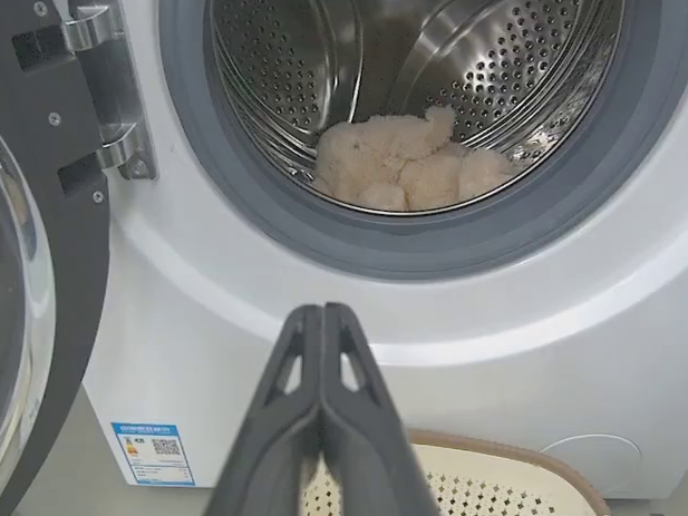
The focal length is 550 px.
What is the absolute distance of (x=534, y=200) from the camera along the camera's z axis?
437mm

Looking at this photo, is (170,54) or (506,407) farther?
(506,407)

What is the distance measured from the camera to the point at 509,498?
52.2 cm

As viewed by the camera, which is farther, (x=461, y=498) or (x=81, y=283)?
(x=461, y=498)

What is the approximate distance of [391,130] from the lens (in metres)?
0.588

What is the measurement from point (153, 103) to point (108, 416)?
330 mm

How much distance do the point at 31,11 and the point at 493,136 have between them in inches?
16.30

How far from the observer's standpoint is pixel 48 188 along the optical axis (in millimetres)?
319

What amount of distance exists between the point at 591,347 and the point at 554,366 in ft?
0.114

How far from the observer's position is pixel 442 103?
610 mm

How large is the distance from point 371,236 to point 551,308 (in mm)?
163

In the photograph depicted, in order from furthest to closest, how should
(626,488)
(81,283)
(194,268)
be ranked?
(626,488), (194,268), (81,283)

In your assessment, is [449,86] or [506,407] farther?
[449,86]

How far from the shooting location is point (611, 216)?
1.351 ft

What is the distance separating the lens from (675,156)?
38.4 cm

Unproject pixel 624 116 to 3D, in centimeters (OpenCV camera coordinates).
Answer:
(19.2, -9.7, 37.7)

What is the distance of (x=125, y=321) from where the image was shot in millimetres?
467

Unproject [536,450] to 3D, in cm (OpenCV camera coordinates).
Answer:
(19.3, 19.5, 53.9)

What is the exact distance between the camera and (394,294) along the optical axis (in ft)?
1.517

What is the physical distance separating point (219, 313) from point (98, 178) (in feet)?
0.508

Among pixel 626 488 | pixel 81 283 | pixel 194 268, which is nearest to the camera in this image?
pixel 81 283

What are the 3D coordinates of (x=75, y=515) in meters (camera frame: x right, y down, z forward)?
(-0.316, 0.302, 0.614)

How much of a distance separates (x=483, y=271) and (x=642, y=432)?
0.249 metres
